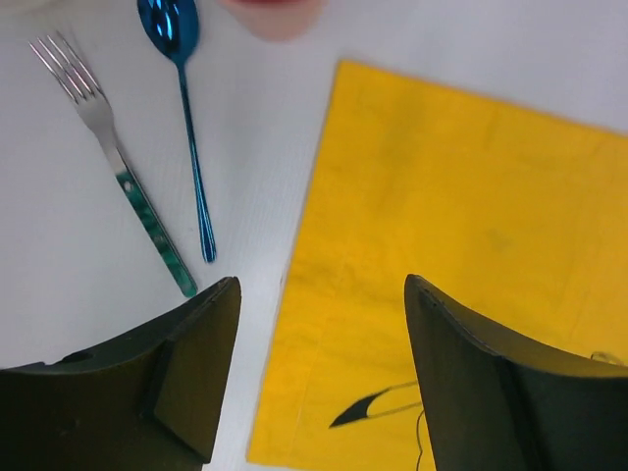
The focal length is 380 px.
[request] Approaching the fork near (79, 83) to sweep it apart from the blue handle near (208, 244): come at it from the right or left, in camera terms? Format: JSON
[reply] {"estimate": "right"}
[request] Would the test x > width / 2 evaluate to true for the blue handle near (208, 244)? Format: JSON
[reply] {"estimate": "no"}
